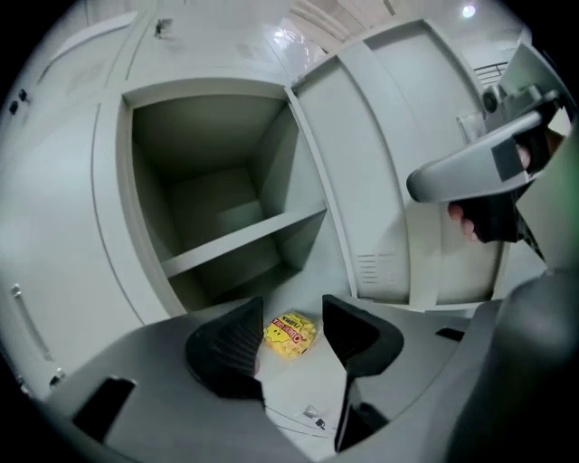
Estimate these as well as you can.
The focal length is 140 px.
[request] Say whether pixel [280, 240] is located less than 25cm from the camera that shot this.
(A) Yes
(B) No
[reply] B
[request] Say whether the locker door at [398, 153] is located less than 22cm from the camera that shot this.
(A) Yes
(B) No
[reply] A
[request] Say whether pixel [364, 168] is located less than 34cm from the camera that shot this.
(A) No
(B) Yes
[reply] B
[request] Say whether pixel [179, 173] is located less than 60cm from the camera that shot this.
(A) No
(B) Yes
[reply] B
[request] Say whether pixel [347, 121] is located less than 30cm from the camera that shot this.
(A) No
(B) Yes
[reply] B
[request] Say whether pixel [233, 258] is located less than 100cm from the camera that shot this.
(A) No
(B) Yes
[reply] B
